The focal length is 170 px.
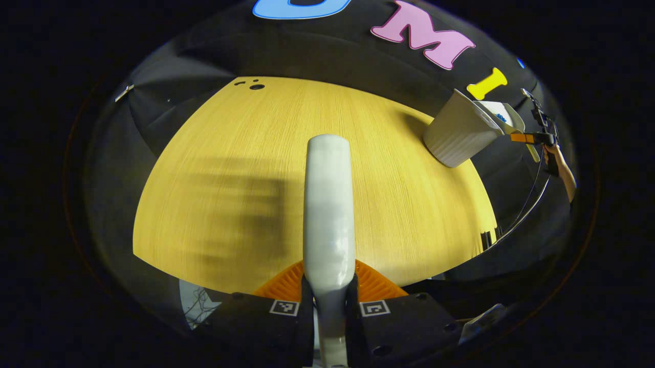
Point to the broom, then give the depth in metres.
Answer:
(328, 204), 0.112 metres

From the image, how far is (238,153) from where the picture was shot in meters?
0.275

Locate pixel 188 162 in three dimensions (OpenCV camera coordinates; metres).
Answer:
(-0.275, -0.055, 0.234)

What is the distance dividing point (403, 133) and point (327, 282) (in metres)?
0.503

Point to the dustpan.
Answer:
(504, 116)

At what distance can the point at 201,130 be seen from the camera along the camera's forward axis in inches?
10.90

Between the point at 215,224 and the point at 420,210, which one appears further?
the point at 420,210

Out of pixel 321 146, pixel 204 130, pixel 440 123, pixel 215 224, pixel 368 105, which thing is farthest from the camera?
pixel 368 105

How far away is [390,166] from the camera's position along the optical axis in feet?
1.158

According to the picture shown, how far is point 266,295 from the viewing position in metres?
0.073

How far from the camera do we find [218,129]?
0.291 metres

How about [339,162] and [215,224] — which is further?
[215,224]

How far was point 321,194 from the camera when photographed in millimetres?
115

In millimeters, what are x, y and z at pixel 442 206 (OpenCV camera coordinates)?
(287, 55, 335)

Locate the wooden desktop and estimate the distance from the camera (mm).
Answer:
(215,169), 246 mm

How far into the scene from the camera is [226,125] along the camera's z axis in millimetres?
300

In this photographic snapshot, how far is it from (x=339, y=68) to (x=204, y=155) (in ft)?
1.721

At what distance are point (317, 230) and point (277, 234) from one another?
14.2 centimetres

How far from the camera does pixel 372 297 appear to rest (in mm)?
74

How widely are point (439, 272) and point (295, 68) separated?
2.617ft
